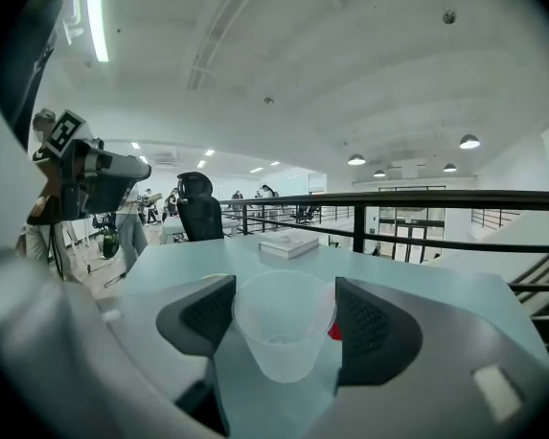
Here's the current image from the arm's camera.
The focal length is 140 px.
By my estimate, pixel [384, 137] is 13ft from the camera.
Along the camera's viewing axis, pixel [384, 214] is 21ft out.
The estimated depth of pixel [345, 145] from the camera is 15ft.
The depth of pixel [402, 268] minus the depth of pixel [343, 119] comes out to -10ft.
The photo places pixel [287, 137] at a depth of 13ft.
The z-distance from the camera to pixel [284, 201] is 4ft.
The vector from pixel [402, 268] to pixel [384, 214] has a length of 26ft.
